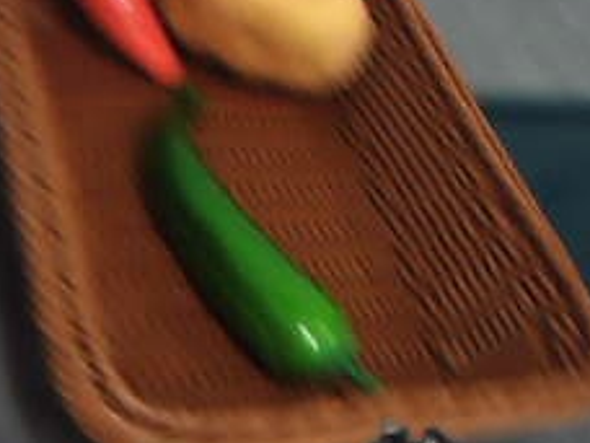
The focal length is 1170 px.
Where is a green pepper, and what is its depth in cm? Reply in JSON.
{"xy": [265, 296], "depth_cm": 40.2}
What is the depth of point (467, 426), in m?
0.37
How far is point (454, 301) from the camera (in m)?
0.46
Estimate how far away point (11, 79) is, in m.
0.40
